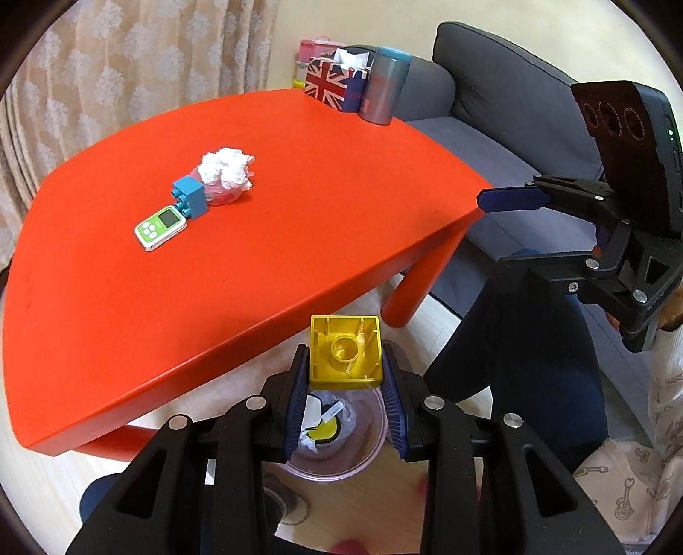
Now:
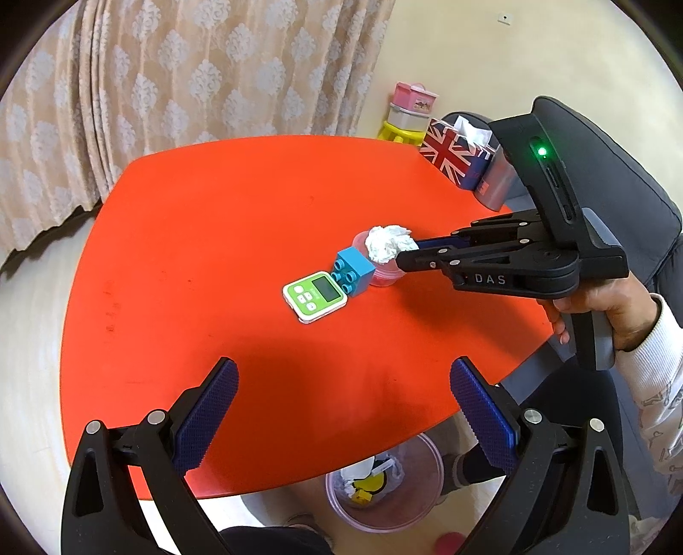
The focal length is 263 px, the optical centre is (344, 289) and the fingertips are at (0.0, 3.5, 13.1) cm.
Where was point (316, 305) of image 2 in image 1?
[157, 233]
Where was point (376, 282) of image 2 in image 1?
[216, 201]
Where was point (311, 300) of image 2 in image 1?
[154, 230]
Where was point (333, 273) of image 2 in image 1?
[175, 204]
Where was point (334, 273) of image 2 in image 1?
[177, 203]
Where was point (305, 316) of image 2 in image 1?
[147, 244]
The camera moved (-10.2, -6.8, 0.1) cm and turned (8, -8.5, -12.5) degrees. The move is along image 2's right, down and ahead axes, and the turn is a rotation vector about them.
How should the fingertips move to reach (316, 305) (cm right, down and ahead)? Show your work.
Match in image 1: (157, 233)
Lens distortion: too large to triangulate
Estimated depth ≈ 21.7 cm
Right of the camera = (x - centre x) · depth / focal length = (316 - 344) · 21.7 / 263 = -2.3 cm
Down from the camera = (y - centre y) · depth / focal length = (305 - 289) · 21.7 / 263 = 1.3 cm
From the fingertips = (right, down, depth) - fingertips = (-2.3, 1.3, 21.7) - (0.0, 3.5, 13.1) = (-2.3, -2.2, 8.6) cm
Between the fingers? no
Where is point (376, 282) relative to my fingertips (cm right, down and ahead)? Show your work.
Match in image 1: (216, 201)
Lens distortion: too large to triangulate
Estimated depth ≈ 24.8 cm
Right of the camera = (x - centre x) · depth / focal length = (376 - 344) · 24.8 / 263 = 3.0 cm
Down from the camera = (y - centre y) · depth / focal length = (282 - 289) · 24.8 / 263 = -0.7 cm
From the fingertips = (right, down, depth) - fingertips = (3.0, -0.7, 24.8) - (0.0, 3.5, 13.1) = (3.0, -4.2, 11.7) cm
Between the fingers? no
